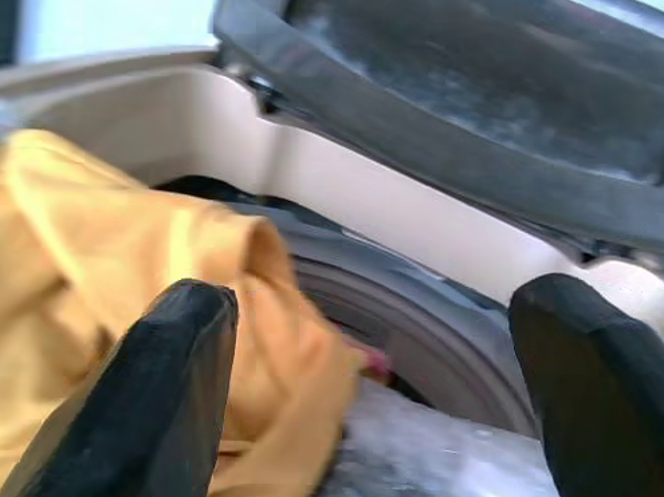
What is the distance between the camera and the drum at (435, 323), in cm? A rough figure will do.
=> Approximately 50 centimetres
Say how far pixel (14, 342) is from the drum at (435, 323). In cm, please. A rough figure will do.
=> Approximately 40 centimetres
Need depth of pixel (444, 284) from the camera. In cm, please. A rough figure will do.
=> Approximately 50 centimetres
